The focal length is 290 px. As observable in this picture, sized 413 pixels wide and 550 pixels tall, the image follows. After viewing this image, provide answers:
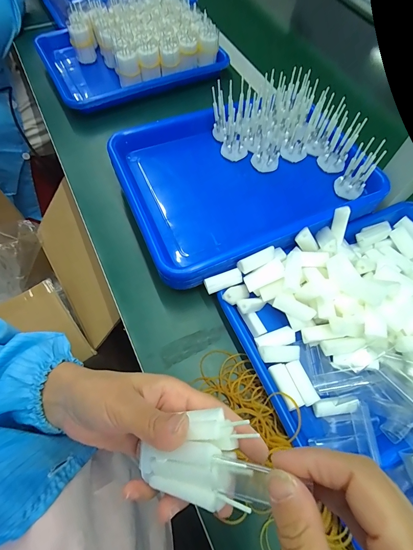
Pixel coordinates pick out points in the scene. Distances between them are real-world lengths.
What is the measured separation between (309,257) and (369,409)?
0.575ft

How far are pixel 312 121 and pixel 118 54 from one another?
14.09 inches

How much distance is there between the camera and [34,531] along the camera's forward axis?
191mm

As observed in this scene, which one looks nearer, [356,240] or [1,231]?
[356,240]

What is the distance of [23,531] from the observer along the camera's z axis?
0.188 m

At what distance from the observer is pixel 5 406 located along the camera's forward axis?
0.246 m

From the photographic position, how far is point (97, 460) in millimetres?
322

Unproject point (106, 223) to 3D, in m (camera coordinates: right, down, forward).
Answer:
(-0.150, -0.077, 0.430)

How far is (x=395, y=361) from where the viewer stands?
32.1 cm

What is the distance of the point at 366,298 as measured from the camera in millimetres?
317

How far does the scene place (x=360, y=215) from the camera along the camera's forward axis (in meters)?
0.396

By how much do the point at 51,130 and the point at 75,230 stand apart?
201 millimetres

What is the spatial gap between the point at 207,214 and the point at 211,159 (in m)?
0.095

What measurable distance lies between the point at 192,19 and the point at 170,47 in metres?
0.102

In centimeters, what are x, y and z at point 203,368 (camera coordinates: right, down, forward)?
(-0.3, 10.9, 33.7)

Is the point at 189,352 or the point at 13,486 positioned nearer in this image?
the point at 13,486

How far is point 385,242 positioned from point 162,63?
49.7 centimetres

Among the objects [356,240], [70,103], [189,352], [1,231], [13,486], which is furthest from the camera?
[1,231]

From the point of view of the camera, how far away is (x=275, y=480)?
13.7cm

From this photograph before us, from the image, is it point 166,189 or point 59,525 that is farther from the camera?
point 166,189

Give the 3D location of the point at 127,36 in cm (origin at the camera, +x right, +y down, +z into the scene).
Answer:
(-14.3, -43.0, 51.8)

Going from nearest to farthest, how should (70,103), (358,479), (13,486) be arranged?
(358,479), (13,486), (70,103)

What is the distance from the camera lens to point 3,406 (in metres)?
0.246
